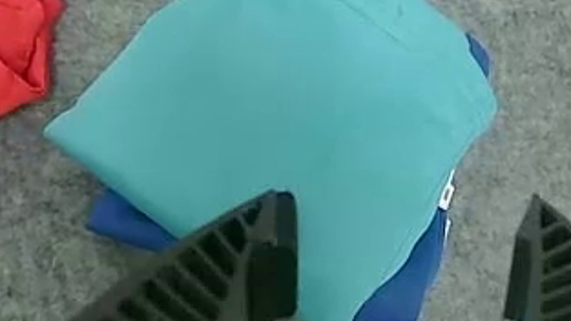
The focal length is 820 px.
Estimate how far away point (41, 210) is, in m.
0.337
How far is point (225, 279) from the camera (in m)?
0.110
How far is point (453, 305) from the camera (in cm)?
40.0
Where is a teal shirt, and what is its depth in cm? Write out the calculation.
Pixel: (280, 72)
Endpoints: (168, 4), (428, 214)
Size in the image = √((428 - 168)² + (214 - 4)²) = 334 px
Real size ≈ 13.8 cm
Depth = focal length × real size / size in the image = 820 × 13.8 / 334 = 33.9 cm
